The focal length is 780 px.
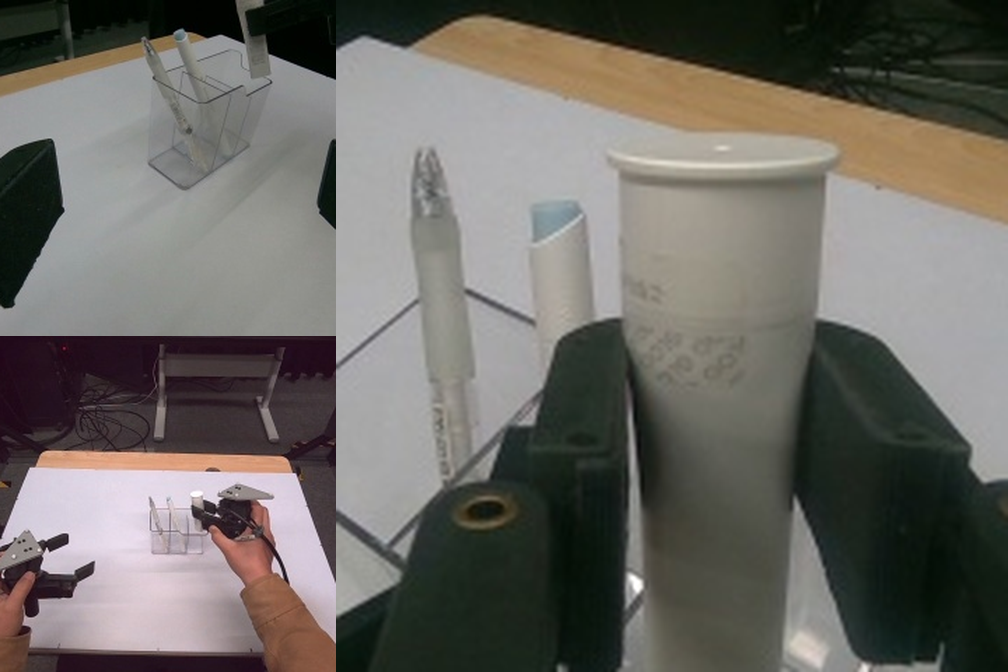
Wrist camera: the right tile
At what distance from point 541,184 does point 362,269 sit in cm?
10.1

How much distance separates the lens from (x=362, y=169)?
42.8cm

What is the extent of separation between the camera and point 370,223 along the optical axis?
1.279 feet

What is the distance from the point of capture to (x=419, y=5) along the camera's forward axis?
1.038m

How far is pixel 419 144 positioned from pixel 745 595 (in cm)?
41.0

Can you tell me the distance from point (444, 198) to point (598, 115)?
0.286 metres

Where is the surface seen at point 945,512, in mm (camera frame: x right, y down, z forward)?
(25, 16, 72)

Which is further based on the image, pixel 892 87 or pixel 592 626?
pixel 892 87

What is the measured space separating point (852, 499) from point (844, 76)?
1.897m

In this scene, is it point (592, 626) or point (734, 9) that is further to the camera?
point (734, 9)

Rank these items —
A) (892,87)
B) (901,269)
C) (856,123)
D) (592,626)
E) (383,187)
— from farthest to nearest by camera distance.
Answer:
1. (892,87)
2. (856,123)
3. (383,187)
4. (901,269)
5. (592,626)

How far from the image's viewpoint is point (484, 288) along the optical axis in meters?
0.347

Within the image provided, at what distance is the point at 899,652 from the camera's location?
75 mm

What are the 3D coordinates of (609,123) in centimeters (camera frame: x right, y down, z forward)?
(-3.6, -12.2, 44.3)

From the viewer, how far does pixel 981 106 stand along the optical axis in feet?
5.568

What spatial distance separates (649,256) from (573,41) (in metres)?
0.532

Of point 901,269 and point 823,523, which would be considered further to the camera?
point 901,269

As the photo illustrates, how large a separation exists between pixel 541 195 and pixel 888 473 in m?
0.346

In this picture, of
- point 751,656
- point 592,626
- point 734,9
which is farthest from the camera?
point 734,9

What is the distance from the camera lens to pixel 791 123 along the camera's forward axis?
0.459 m

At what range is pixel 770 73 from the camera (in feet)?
5.473

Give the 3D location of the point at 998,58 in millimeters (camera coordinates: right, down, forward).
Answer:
(755, -641, 1831)

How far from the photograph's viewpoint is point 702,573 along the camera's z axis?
0.289ft
